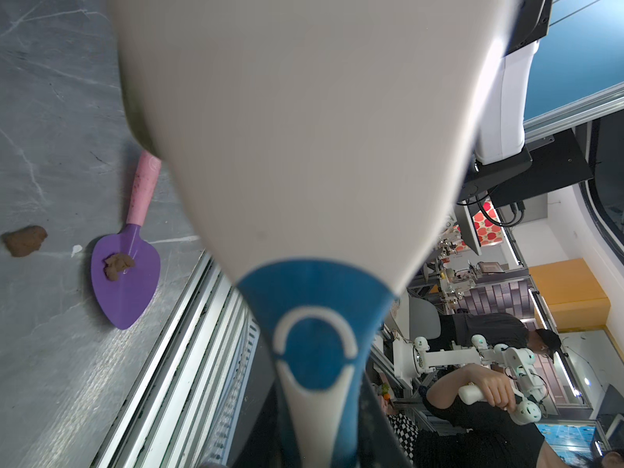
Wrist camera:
Estimate how far from the lens point 534,400 is. Tell me briefly. Answer: Measured from the camera, point 534,400 is 68.4 cm away.
Report the depth value at point 476,413. Tell me briefly. Answer: From the viewpoint of this photo, point 476,413 is 77.9 cm away.
How far does point 140,433 lie from the point of view of this shot? Tell me briefly. Answer: Looking through the camera, point 140,433 is about 29.7 cm away.
I want to know how far point 107,92 is from the camera. Tell me briefly. Answer: Point 107,92 sits 34.9 cm from the camera.
Depth to point 71,224, please. Tell me briefly. Answer: Point 71,224 is at a depth of 28.6 cm.
Quick check: how far is point 107,92 from point 71,224? Tell me briefly. Answer: The 3D distance between point 107,92 and point 71,224 comes to 17.6 cm.
Depth estimate for point 615,105, please. Tell me briefly. Answer: Point 615,105 lies at roughly 54.9 cm from the camera.
Is point 527,192 less than 100 cm out from the lens? Answer: Yes
